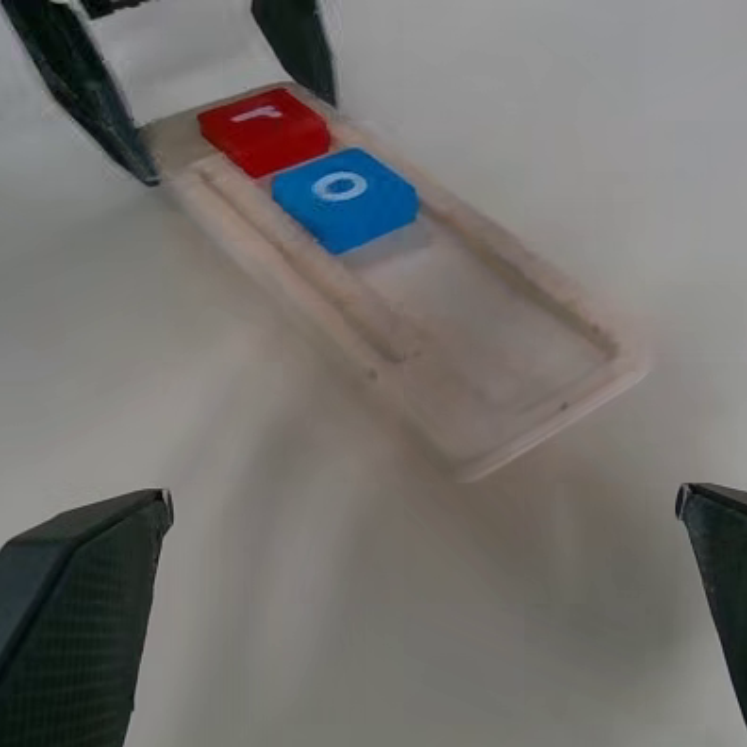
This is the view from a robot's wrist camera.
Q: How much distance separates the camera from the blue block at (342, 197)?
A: Roughly 9.1 in from the viewpoint.
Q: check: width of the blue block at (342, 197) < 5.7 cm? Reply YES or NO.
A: YES.
